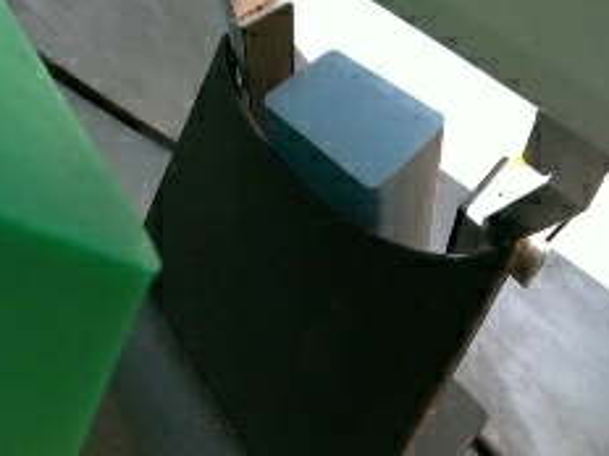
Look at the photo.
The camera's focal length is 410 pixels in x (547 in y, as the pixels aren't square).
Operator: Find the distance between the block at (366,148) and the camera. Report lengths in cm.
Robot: 11.0 cm
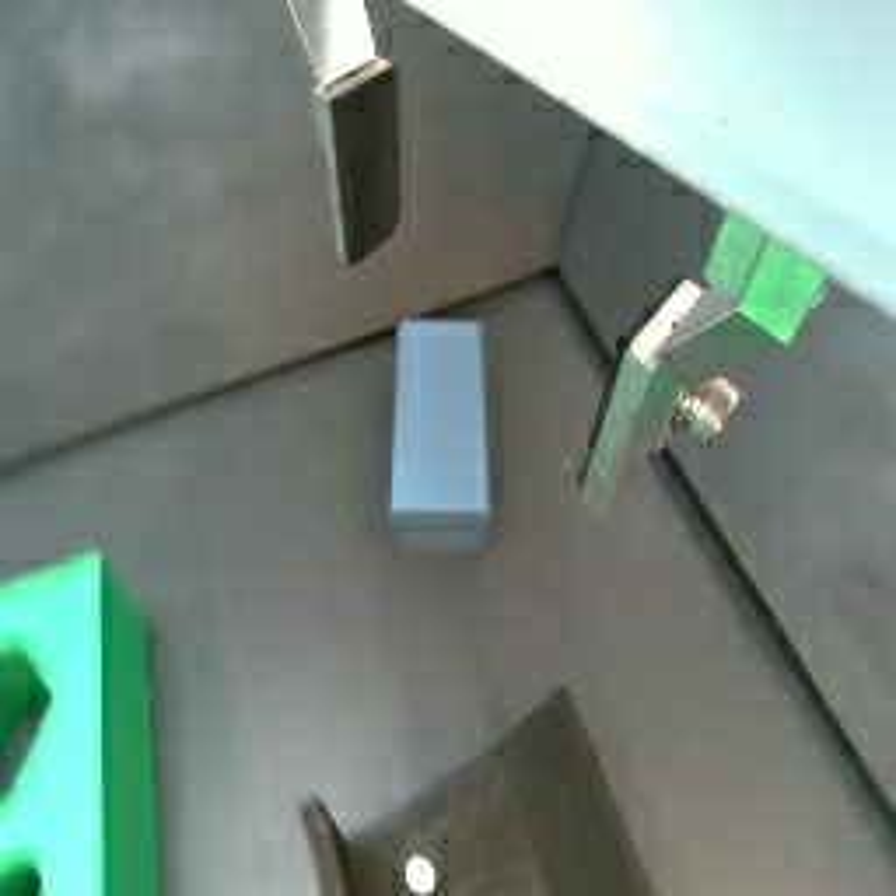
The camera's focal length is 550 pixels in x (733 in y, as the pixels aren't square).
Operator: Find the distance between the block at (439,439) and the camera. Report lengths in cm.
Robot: 28.9 cm
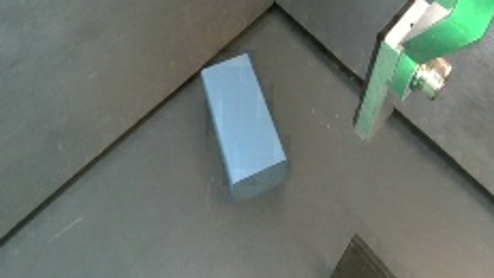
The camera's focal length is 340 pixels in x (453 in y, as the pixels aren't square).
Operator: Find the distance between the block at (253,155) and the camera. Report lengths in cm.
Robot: 28.6 cm
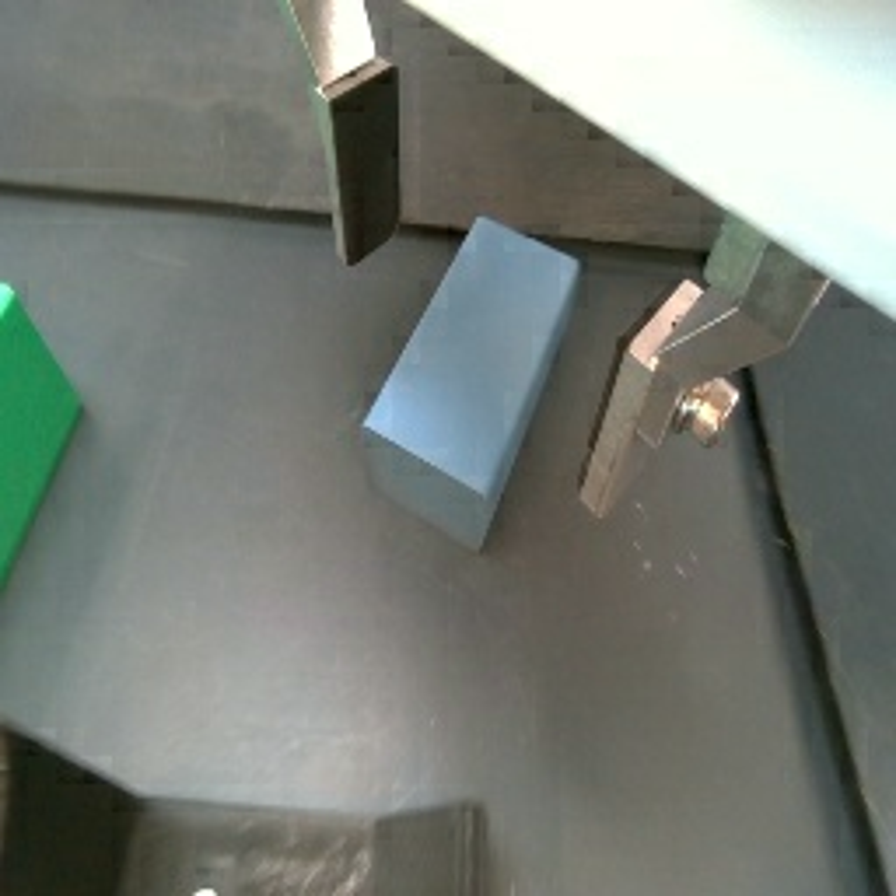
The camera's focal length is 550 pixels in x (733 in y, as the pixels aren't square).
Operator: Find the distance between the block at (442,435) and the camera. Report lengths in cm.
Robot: 19.2 cm
